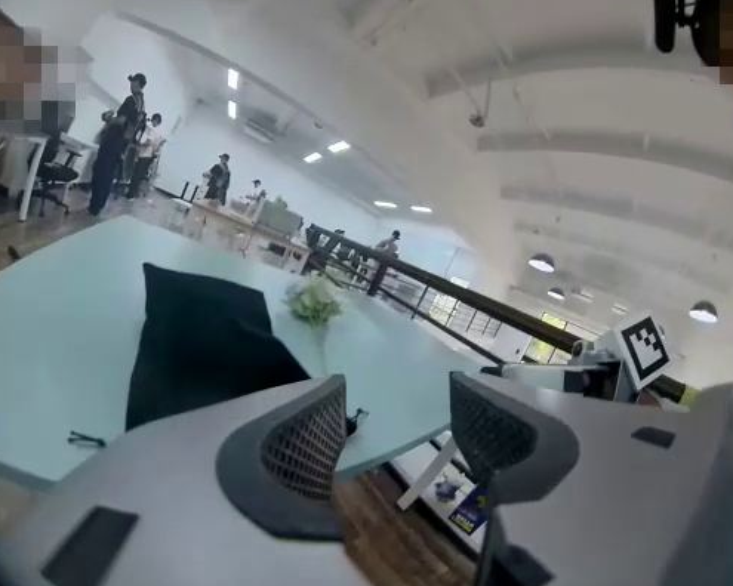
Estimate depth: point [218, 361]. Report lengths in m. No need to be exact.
0.26 meters
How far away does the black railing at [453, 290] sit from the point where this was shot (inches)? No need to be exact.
42 inches
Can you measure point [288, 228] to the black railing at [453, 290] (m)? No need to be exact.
1.77 meters
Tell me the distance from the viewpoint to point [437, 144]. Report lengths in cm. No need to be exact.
303 centimeters
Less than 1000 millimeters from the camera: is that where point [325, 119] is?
no
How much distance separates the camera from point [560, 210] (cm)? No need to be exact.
351 centimeters
